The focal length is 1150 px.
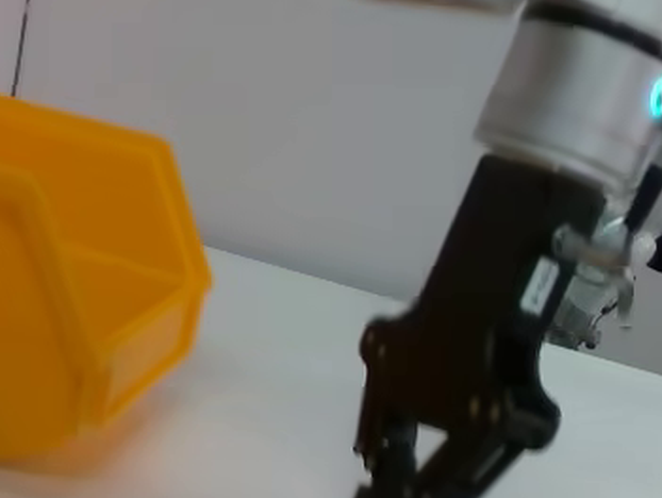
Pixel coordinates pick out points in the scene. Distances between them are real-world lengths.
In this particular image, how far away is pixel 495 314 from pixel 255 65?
505mm

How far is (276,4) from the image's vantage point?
2.687 feet

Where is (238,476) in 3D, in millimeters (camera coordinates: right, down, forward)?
(-39, 97, 484)

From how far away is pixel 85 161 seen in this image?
51.9 centimetres

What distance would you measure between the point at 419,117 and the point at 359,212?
8.0cm

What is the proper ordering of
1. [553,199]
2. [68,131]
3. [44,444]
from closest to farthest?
[553,199]
[44,444]
[68,131]

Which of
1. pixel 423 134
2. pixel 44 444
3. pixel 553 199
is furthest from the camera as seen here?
pixel 423 134

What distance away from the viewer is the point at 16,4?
0.845 meters

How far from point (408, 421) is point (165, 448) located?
0.150 m

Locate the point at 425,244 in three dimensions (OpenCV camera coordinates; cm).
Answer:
(6.8, -0.3, 83.0)

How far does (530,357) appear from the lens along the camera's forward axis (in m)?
0.365

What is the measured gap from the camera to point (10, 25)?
844mm

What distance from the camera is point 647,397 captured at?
714 millimetres

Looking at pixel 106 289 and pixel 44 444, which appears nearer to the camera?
pixel 44 444

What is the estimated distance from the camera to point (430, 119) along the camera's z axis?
0.813 meters

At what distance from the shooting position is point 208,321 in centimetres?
66.2

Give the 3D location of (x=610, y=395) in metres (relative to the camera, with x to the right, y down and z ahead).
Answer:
(0.170, 0.089, 0.701)

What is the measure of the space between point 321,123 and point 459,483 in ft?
1.606

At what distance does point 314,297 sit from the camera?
0.756 meters

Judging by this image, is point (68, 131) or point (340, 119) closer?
point (68, 131)

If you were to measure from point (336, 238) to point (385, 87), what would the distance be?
0.376ft

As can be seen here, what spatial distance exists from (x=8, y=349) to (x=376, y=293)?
45.1cm

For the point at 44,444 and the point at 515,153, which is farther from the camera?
the point at 44,444
